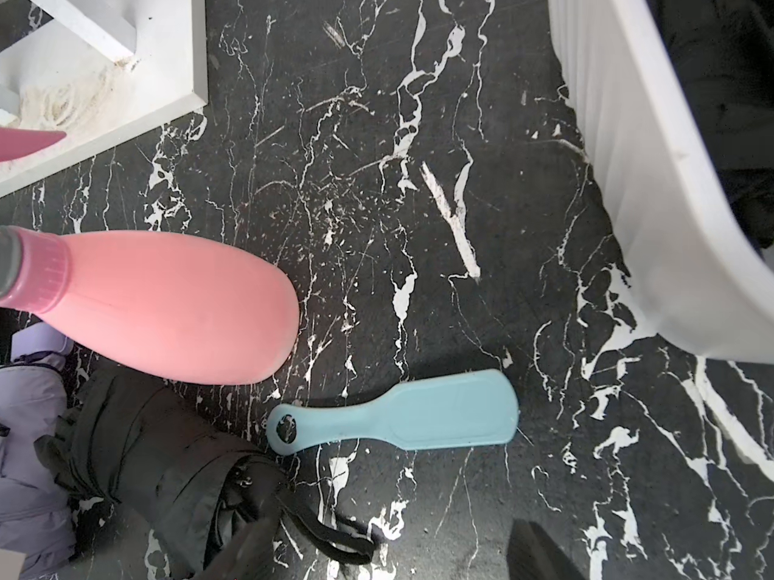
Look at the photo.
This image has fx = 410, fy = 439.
Looking down the gripper's axis, the fingertips are behind the folded black umbrella at (154, 446) by 120 millimetres.
The side of the gripper that the folded black umbrella at (154, 446) is on is the left.
